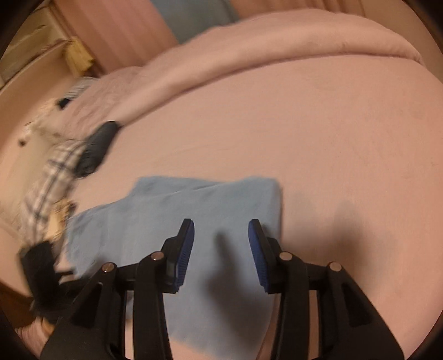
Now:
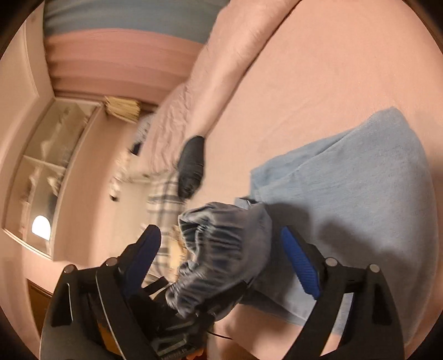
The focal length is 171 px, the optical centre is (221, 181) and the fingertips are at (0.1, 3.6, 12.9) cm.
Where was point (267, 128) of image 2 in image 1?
[172, 149]
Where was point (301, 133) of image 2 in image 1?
[192, 166]
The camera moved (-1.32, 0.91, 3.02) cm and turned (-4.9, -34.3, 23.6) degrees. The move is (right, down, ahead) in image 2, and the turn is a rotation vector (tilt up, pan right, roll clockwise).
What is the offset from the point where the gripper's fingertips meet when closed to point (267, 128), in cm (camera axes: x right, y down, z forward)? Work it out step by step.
Same point in image 1: (172, 149)
Lens distortion: small
With the camera's turn undone = (172, 149) rotated by (4.9, 34.3, -23.6) degrees = (262, 135)
Shift in y = 135 - 128 = 7 px, too small to triangulate
Depth ≈ 29.8 cm
Right of the camera ≈ 8.5 cm
Down from the camera ≈ -9.8 cm
Offset = (right, down, depth) - fingertips = (8.5, -9.8, 29.8) - (0.1, 3.6, 12.9) = (8.4, -13.4, 16.9) cm
Would closing now pinch that exact spot? no
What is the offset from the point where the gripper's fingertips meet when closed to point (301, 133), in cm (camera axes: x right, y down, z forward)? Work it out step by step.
Same point in image 1: (192, 166)
Lens distortion: too large to triangulate
Depth ≈ 21.3 cm
Right of the camera ≈ 11.1 cm
Down from the camera ≈ -6.6 cm
Offset = (right, down, depth) - fingertips = (11.1, -6.6, 21.3) - (0.1, 3.6, 12.9) = (11.0, -10.2, 8.4) cm
Would closing now pinch that exact spot? no
